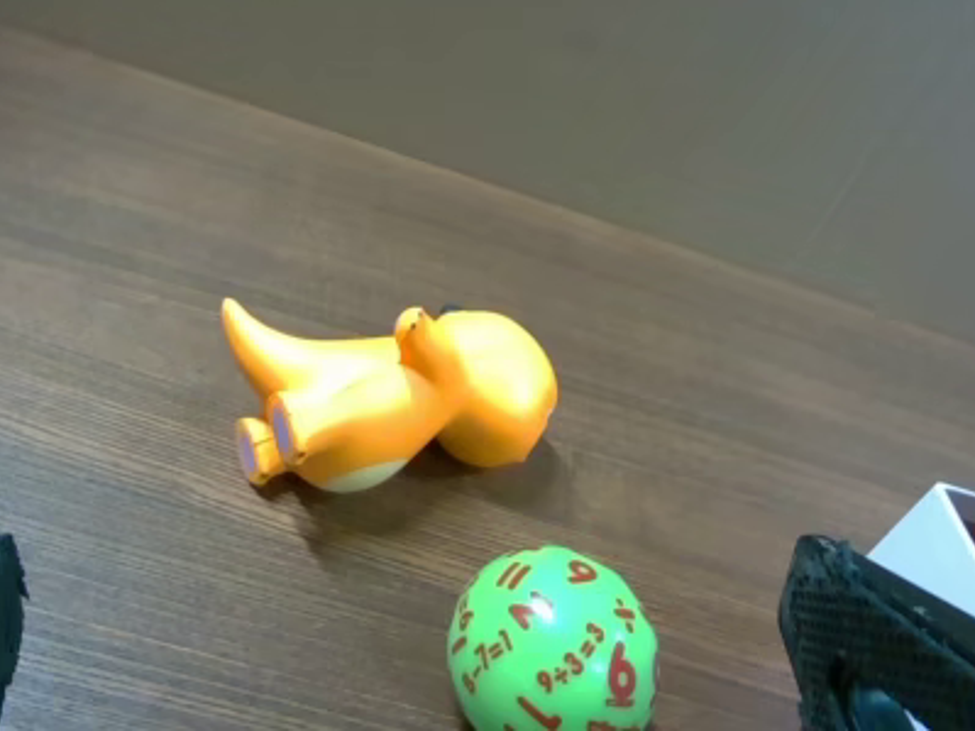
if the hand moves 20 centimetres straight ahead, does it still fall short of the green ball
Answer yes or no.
No.
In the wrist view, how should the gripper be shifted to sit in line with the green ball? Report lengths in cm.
4 to the right, then 12 down
